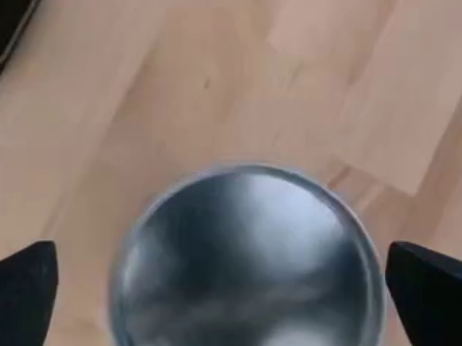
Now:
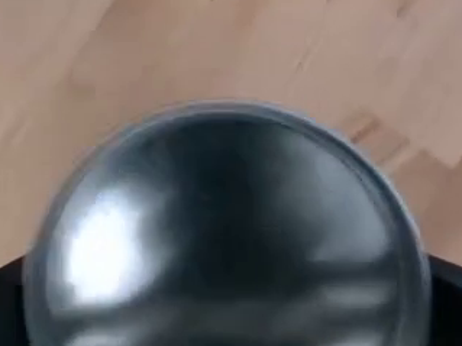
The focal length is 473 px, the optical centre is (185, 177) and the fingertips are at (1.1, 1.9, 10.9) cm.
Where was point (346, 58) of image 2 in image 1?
[315, 121]
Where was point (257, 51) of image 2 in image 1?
[244, 124]
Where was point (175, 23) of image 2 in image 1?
[177, 111]
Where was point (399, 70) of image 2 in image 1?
[357, 125]
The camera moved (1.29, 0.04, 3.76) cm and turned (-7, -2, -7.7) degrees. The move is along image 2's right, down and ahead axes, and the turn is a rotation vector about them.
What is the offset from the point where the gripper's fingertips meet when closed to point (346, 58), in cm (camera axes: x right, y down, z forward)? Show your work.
Match in image 1: (315, 121)
Lens distortion: small
Without the rotation = (315, 121) rotated by (7, 2, 7.7) degrees = (346, 80)
Shift in y = 80 - 58 = 22 px
Pixels from centre = 80 - 177 = -97 px
Depth = (focal length · move down - pixels from centre · move ahead) / shift = (473 · 0.04 - (-97) · 3.76) / 22 = (18.92 - (-364.72)) / 22 = 383.64 / 22 = 17.4 cm
Right of the camera = (x - centre x) · depth / focal length = (346 - 185) · 17.4 / 473 = 5.9 cm
Down from the camera = (y - centre y) · depth / focal length = (58 - 177) · 17.4 / 473 = -4.4 cm
Offset = (right, down, depth) - fingertips = (5.9, -4.4, 17.4) - (1.1, 1.9, 10.9) = (4.8, -6.3, 6.5) cm
If I closed now, would that point be between the fingertips? no
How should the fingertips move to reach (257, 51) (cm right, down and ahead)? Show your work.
Match in image 1: (244, 124)
Lens distortion: small
Without the rotation = (244, 124) rotated by (7, 2, 7.7) degrees = (273, 74)
Shift in y = 74 - 51 = 23 px
Pixels from centre = 74 - 177 = -103 px
Depth = (focal length · move down - pixels from centre · move ahead) / shift = (473 · 0.04 - (-103) · 3.76) / 23 = (18.92 - (-387.28)) / 23 = 406.2 / 23 = 17.7 cm
Right of the camera = (x - centre x) · depth / focal length = (257 - 185) · 17.7 / 473 = 2.7 cm
Down from the camera = (y - centre y) · depth / focal length = (51 - 177) · 17.7 / 473 = -4.7 cm
Offset = (right, down, depth) - fingertips = (2.7, -4.7, 17.7) - (1.1, 1.9, 10.9) = (1.6, -6.6, 6.8) cm
If I closed now, would that point be between the fingertips? no
